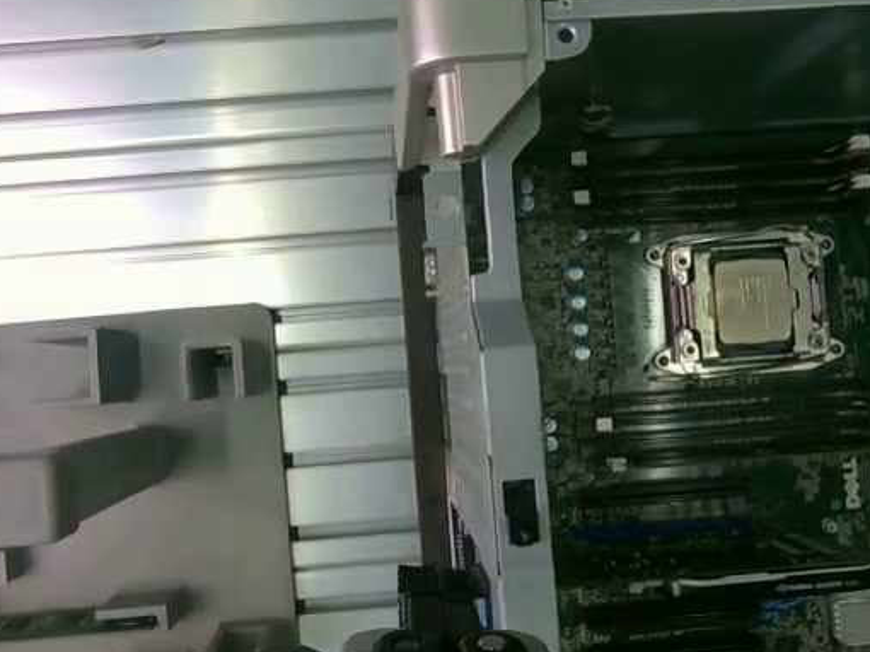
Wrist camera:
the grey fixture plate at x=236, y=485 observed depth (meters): 0.361
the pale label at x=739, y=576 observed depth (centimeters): 28.2
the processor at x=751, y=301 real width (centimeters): 4.0
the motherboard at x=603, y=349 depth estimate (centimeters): 35.4
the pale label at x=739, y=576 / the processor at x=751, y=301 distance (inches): 5.6
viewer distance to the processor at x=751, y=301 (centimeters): 35.0
